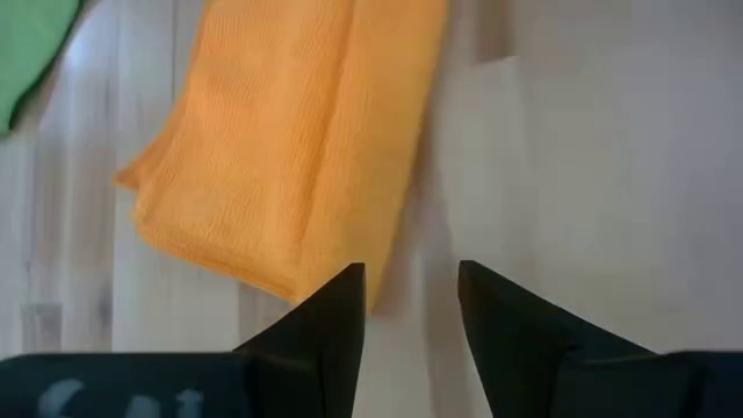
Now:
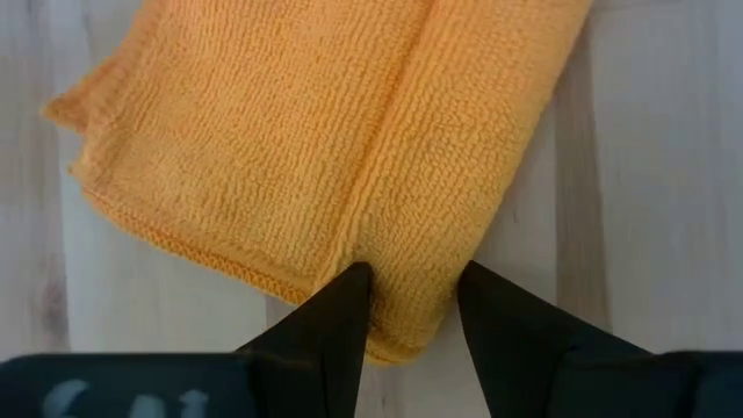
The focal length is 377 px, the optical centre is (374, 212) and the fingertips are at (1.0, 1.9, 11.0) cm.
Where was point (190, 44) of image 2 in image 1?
[201, 129]
